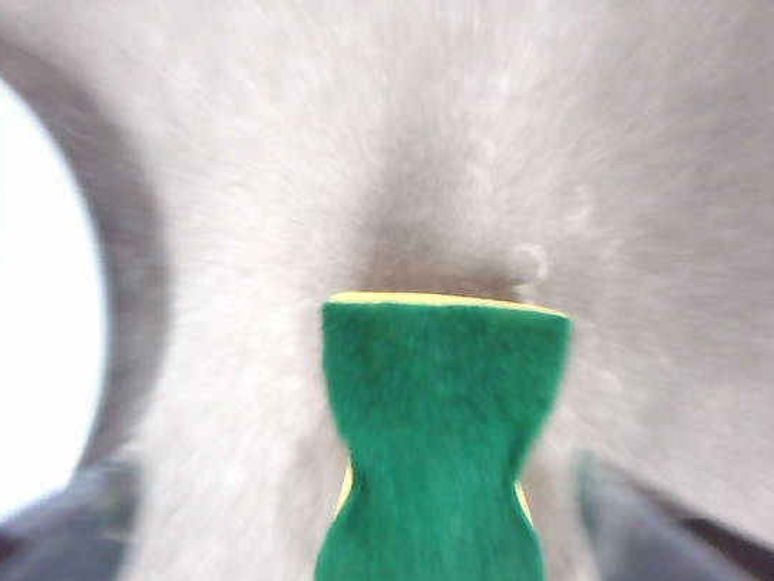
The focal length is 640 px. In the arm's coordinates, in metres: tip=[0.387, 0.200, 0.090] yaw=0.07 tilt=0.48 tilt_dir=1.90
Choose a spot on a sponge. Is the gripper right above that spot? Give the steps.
Sponge: at (443, 383)
Going straight down, the gripper lands at: (377, 453)
Error right in the image ≈ 0.017 m
Error up in the image ≈ 0.019 m
Image right, in the arm's axes = (cos(yaw), sin(yaw)) = (cos(0.07), sin(0.07)) = (0.998, 0.070)
Image up, in the arm's axes = (-sin(yaw), cos(yaw)) = (-0.070, 0.998)
Move = error right × image right + error up × image up = 0.017 × (0.998, 0.070) + 0.019 × (-0.070, 0.998) = (0.016, 0.020) m
New position = tip + move = (0.387, 0.200) + (0.016, 0.020) = (0.403, 0.220) m
Distance to move = √(0.016² + 0.020²) = 0.026 m
Lined up (within 0.02 m)? 0.026 ≥ 0.02, so no
